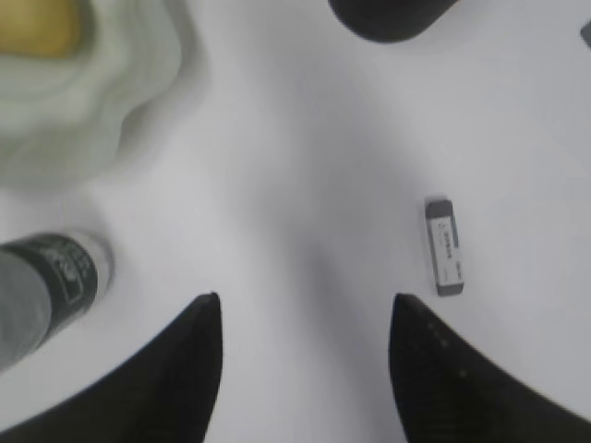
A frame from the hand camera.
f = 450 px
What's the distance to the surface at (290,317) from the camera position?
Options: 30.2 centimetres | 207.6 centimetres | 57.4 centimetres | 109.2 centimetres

30.2 centimetres

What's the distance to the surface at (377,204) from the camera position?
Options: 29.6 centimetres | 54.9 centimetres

29.6 centimetres

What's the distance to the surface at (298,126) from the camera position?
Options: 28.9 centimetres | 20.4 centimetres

28.9 centimetres

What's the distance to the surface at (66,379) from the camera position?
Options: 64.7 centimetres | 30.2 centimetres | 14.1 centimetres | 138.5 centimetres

30.2 centimetres

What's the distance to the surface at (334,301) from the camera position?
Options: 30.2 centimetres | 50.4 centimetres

30.2 centimetres

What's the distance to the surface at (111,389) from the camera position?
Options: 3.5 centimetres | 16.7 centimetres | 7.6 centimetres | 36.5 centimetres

7.6 centimetres

